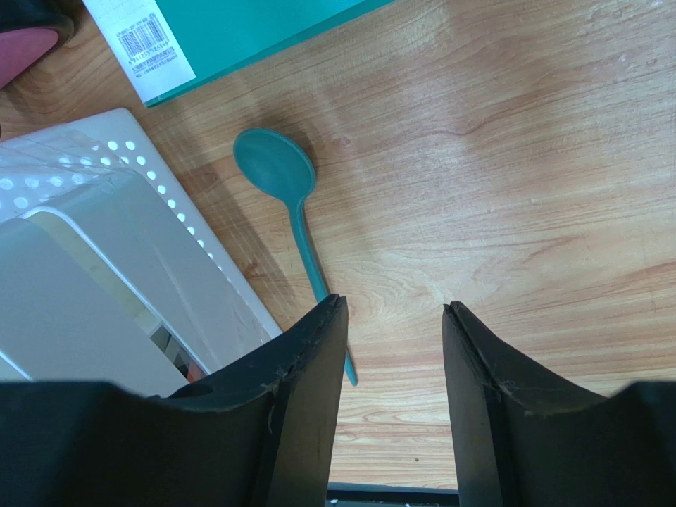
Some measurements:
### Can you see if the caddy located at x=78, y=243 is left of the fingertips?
Yes.

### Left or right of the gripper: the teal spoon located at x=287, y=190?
Left.

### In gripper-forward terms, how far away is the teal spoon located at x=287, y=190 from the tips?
Approx. 9.2 centimeters.

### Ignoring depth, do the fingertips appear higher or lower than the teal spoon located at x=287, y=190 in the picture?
Lower.

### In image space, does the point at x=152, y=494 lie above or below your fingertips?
Below.

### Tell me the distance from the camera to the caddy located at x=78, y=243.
Approx. 17.2 centimeters.

